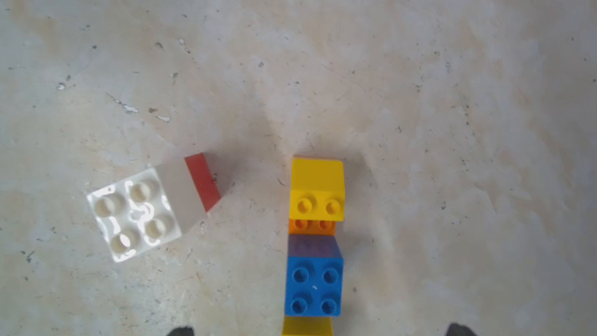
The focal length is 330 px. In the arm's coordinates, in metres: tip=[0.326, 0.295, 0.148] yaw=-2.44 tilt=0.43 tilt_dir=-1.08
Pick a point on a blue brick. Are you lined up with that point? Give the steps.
Blue brick: pixel (314, 256)
Going straight down, the gripper lands at: (306, 216)
Gap right in the image ≈ 0.003 m
Gap up in the image ≈ -0.012 m
Image right, in the arm's axes = (cos(yaw), sin(yaw)) = (cos(-2.44), sin(-2.44)) = (-0.764, -0.645)
Image up, in the arm's axes = (-sin(yaw), cos(yaw)) = (0.645, -0.764)
Move = gap right × image right + gap up × image up = 0.003 × (-0.764, -0.645) + (-0.012) × (0.645, -0.764) = (-0.010, 0.007) m
Target = tip + move = (0.326, 0.295) + (-0.010, 0.007) = (0.316, 0.302) m
Length of the move = √((-0.010)² + 0.007²) = 0.012 m
Lined up (within 0.02 m)? 0.012 < 0.02, so yes
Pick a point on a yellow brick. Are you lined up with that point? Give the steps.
Yellow brick: pixel (317, 182)
Going straight down, the gripper lands at: (306, 216)
Gap right in the image ≈ 0.005 m
Gap up in the image ≈ 0.025 m
Image right, in the arm's axes = (cos(yaw), sin(yaw)) = (cos(-2.44), sin(-2.44)) = (-0.764, -0.645)
Image up, in the arm's axes = (-sin(yaw), cos(yaw)) = (0.645, -0.764)
Move = gap right × image right + gap up × image up = 0.005 × (-0.764, -0.645) + 0.025 × (0.645, -0.764) = (0.012, -0.022) m
Target = tip + move = (0.326, 0.295) + (0.012, -0.022) = (0.338, 0.273) m
Length of the move = √(0.012² + (-0.022)²) = 0.025 m
Lined up (within 0.02 m)? 0.025 ≥ 0.02, so no
